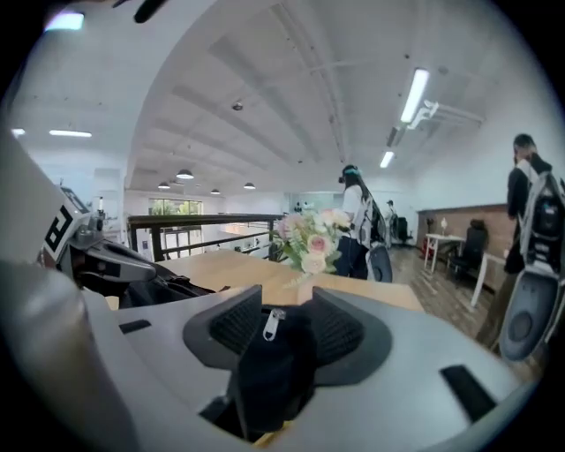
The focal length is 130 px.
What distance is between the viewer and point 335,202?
5.792 m

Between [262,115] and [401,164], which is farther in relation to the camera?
[401,164]

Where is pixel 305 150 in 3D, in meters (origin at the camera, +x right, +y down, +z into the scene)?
(0.848, -2.797, 4.794)

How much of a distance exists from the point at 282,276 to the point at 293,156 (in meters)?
5.753

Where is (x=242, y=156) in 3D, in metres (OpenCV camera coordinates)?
(-1.744, -2.735, 5.099)

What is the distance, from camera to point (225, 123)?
3.079 meters

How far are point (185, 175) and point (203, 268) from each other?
4242mm

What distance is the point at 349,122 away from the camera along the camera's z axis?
2764 millimetres

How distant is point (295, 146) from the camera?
14.938ft

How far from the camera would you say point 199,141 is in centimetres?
349.7

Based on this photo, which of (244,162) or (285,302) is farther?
(244,162)

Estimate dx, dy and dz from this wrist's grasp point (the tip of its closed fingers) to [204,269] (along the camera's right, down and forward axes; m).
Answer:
(-0.395, 0.187, 0.485)

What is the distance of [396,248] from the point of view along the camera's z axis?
3844 mm

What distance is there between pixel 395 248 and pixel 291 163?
18.334 feet

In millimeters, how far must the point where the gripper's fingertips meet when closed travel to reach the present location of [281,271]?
578

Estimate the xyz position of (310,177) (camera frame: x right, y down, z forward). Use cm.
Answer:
(120.8, -204.7, 591.6)

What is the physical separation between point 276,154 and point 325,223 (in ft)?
18.457

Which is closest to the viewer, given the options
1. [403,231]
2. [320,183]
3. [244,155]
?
[403,231]

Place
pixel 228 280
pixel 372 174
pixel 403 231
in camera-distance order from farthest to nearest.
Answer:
pixel 372 174
pixel 403 231
pixel 228 280

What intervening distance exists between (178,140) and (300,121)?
383.0cm

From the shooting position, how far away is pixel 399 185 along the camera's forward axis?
3.840 m

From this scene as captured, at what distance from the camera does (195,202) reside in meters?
5.719

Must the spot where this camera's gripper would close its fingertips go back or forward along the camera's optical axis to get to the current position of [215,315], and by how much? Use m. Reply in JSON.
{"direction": "back", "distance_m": 0.054}

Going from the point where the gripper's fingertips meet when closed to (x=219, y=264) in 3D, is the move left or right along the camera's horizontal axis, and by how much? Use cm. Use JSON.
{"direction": "left", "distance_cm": 35.3}

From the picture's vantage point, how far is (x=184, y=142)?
3383 millimetres

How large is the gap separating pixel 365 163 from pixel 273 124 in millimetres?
3863

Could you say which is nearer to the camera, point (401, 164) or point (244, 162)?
point (401, 164)
